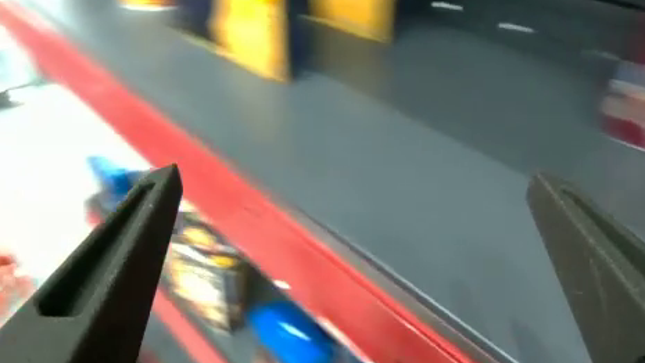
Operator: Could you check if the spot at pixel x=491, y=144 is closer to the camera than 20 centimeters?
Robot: No
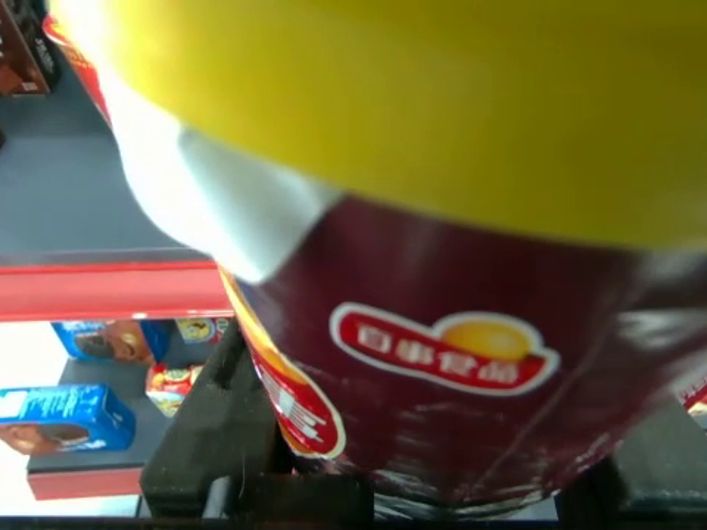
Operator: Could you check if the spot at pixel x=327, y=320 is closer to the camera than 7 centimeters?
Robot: Yes
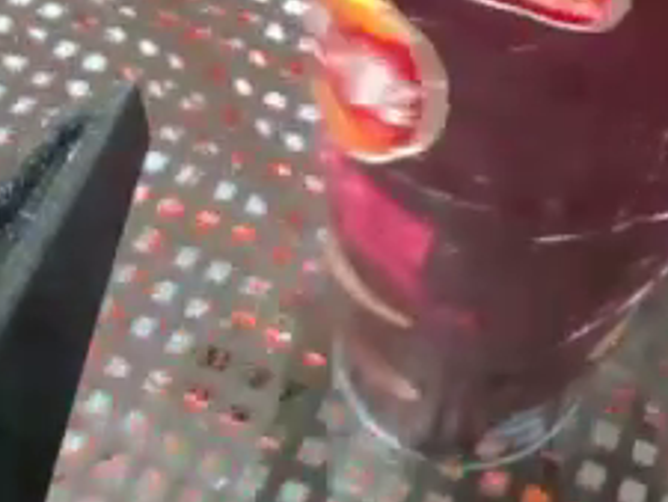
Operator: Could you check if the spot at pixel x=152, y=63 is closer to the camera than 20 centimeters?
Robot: No
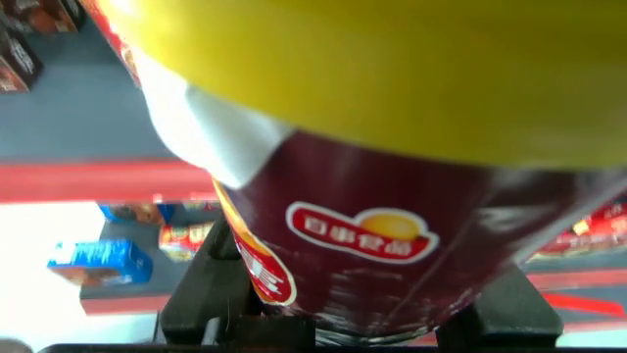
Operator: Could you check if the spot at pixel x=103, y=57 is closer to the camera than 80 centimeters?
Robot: Yes
